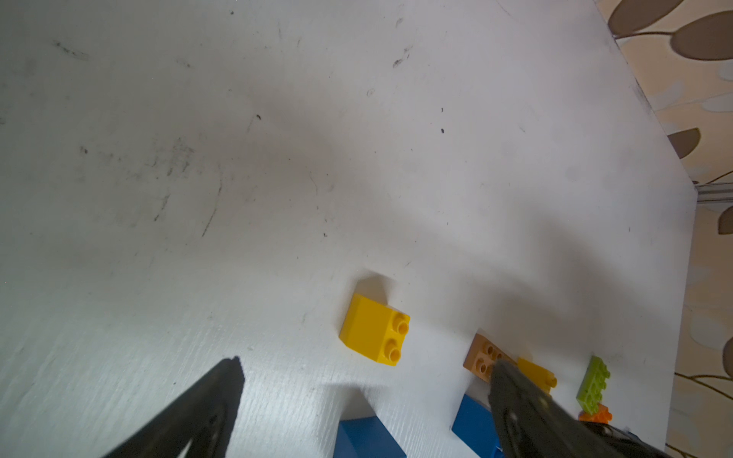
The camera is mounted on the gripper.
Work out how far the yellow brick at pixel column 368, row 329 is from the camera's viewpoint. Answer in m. 0.164 metres
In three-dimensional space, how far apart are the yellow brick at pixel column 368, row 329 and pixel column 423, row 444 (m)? 0.130 metres
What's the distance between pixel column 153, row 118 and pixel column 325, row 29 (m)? 0.114 metres
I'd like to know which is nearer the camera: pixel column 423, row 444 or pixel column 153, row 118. pixel column 153, row 118
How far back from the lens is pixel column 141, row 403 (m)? 0.129 metres
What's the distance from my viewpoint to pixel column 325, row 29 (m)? 0.168 metres
